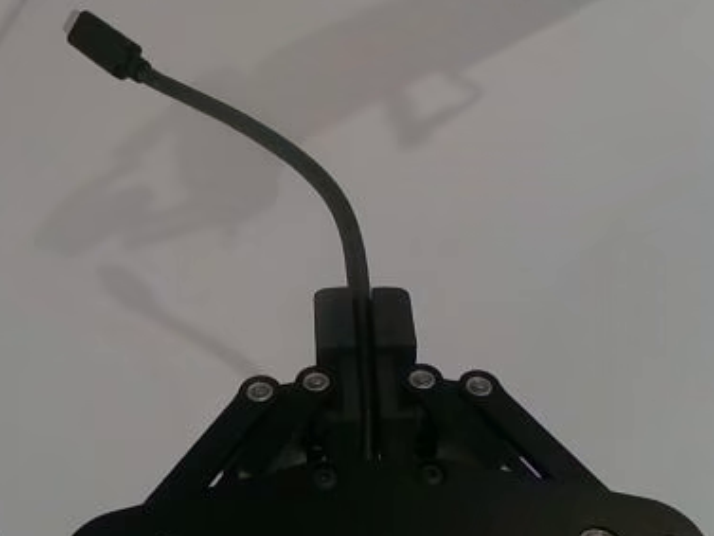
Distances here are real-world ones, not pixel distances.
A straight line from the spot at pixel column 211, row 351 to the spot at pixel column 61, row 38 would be 30.8 cm long.
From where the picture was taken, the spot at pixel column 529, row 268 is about 27.3 cm away.
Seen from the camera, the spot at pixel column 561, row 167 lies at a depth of 29.2 cm.
